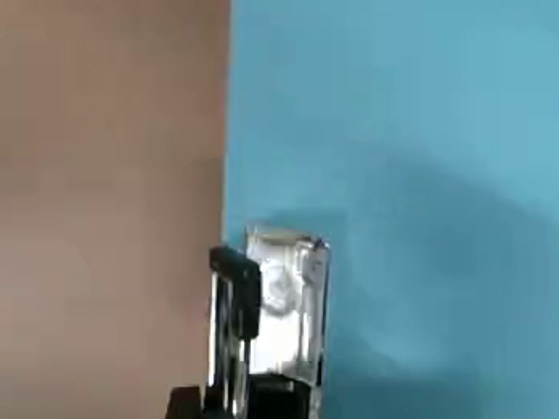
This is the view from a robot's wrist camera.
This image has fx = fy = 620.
**Question:** Which is further off, the spot at pixel <122, 278> or the spot at pixel <405, 61>?
**Answer:** The spot at pixel <122, 278>.

**Question:** What's the camera depth reading for the spot at pixel <545, 349>?
**Answer:** Around 14.2 cm.

**Question:** Range to the spot at pixel <383, 65>?
**Answer:** Around 14.6 cm.

**Question:** Looking at this photo, what's the depth of the spot at pixel <548, 69>?
**Answer:** Around 14.0 cm.

**Question:** Tell me the distance from the viewpoint to the spot at pixel <534, 42>.
**Answer:** Around 14.0 cm.

